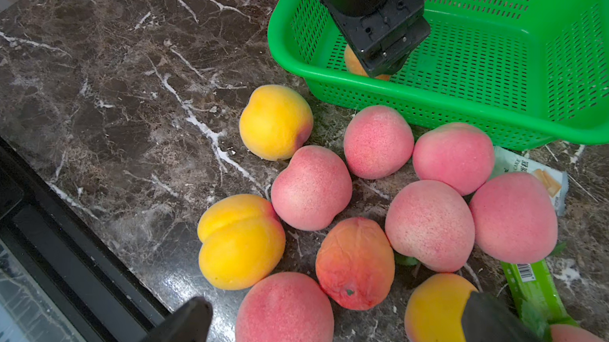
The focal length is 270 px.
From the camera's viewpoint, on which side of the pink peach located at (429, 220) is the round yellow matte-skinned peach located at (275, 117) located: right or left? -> Left.
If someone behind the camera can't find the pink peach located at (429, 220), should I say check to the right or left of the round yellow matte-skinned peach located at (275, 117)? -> Right.
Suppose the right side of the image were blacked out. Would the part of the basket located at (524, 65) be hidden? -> Yes.
